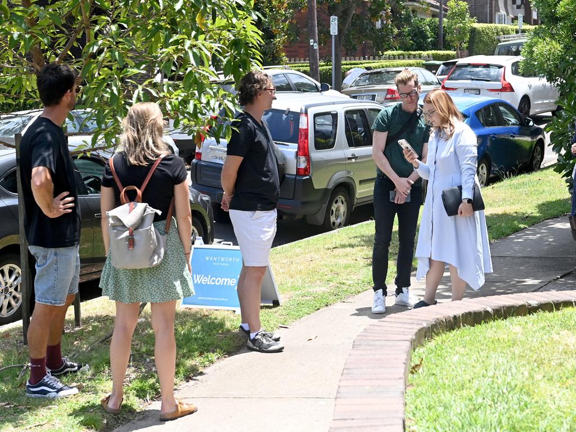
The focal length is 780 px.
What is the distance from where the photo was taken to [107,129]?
18.1 ft

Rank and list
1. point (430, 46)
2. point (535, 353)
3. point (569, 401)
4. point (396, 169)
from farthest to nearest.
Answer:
point (430, 46) > point (396, 169) > point (535, 353) > point (569, 401)

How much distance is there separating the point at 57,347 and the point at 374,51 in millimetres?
38539

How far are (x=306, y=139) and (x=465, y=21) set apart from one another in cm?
4044

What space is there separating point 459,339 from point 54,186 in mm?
2667

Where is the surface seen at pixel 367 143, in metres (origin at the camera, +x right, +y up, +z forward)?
(1.19, 1.09, 11.66)

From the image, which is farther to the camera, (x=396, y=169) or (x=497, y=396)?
(x=396, y=169)

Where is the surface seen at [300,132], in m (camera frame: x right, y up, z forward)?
(0.17, 1.13, 10.52)

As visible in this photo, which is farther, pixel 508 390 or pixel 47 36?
pixel 47 36

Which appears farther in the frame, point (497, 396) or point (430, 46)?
point (430, 46)

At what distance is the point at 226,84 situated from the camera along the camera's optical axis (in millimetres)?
6191

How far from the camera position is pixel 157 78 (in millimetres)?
5844

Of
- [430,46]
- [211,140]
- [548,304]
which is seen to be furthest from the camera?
[430,46]

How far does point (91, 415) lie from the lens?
176 inches

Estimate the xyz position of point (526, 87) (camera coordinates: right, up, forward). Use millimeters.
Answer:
(6764, 3650, 22078)

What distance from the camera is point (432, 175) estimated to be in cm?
618

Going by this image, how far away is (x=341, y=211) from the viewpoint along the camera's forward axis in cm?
1128

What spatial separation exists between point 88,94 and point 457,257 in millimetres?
3030

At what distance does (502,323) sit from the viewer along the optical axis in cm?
499

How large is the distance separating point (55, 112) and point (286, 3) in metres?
26.5

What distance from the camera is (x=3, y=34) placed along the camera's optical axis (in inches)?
211

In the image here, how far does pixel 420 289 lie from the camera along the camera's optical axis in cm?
728

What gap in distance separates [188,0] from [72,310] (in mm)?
3224
